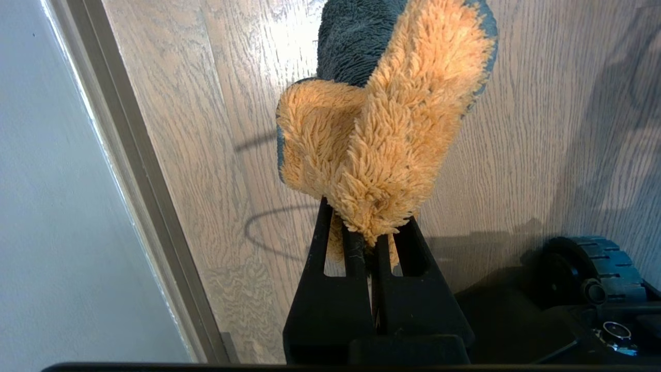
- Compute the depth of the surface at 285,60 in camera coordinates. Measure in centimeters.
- 45.2 centimeters.
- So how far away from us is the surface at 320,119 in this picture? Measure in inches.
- 4.4 inches.
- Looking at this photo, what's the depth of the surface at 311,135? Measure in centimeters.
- 11.2 centimeters.
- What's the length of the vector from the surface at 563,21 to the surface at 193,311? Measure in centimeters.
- 69.9 centimeters.
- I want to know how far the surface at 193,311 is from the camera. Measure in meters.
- 0.586 meters.
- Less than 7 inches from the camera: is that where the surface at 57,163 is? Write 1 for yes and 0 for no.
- 0
